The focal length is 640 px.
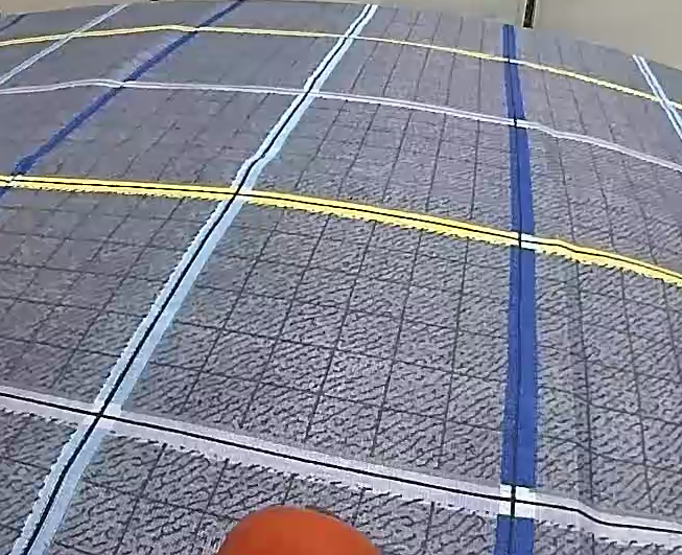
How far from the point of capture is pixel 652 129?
1.068 feet

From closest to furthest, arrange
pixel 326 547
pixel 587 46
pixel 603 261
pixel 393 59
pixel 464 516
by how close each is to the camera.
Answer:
pixel 326 547
pixel 464 516
pixel 603 261
pixel 393 59
pixel 587 46

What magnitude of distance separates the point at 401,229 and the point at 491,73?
0.189 metres

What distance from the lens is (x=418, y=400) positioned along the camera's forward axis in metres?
0.160

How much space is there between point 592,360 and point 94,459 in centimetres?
13.9

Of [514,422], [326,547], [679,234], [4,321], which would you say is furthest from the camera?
[679,234]

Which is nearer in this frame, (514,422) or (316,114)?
(514,422)

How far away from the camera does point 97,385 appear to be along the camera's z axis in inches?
6.30

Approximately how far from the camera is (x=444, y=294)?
195 millimetres

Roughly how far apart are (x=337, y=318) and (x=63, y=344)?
80mm

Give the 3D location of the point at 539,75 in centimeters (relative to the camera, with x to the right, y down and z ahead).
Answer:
(12.1, -12.8, 36.9)

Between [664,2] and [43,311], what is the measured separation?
74.9 centimetres

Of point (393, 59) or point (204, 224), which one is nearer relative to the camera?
point (204, 224)

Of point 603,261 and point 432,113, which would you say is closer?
point 603,261

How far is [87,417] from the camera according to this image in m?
0.151

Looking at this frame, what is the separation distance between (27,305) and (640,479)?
0.184m

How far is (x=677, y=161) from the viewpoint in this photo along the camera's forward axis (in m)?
0.296

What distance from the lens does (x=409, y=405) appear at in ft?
0.522

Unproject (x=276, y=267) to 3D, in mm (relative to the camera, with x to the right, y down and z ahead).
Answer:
(-20, -3, 202)

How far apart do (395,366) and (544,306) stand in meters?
0.056

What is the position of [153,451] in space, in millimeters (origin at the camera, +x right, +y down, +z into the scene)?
(-45, 40, 143)

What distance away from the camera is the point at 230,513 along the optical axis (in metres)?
0.131

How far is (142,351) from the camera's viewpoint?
17.1 centimetres
